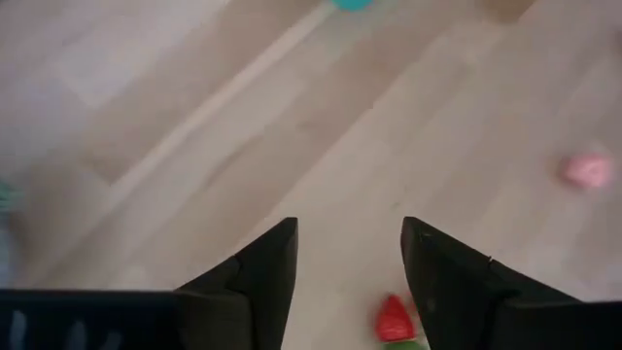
### Still short of the red strawberry at pixel (394, 319) after the jaws advance 2.1 inches straight ahead? Reply YES or NO.
YES.

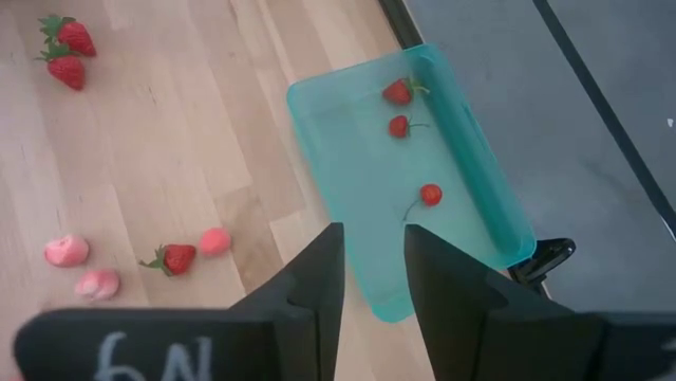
### Still short of the tupperware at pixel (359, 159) after the jaws advance 26 inches straight ahead? Reply YES or NO.
NO.

